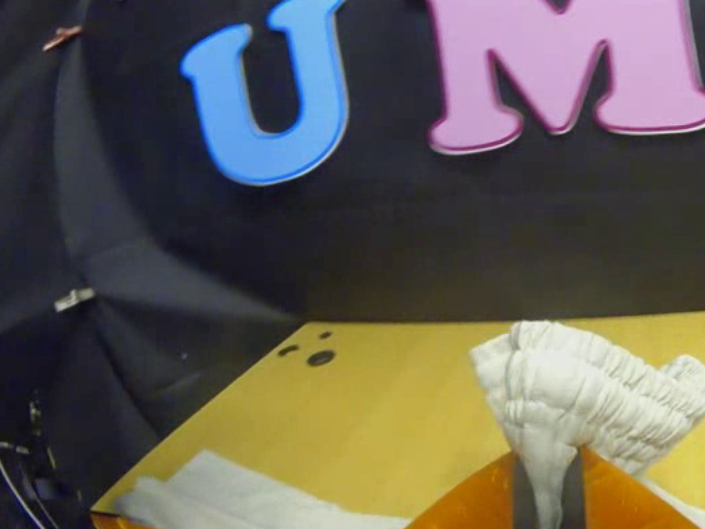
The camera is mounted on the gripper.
Between point (615, 337) and point (534, 96), the object deeper in the scene is point (615, 337).
The estimated depth of point (280, 20) from the camera is 0.554 m.
Of point (603, 116) and point (682, 526), the more remote from the camera is point (603, 116).
The 3D distance between point (603, 116) and point (534, 96) comes to 0.090 m.
In terms of distance to the camera, between point (378, 269) and point (366, 128) the larger belongs to point (378, 269).
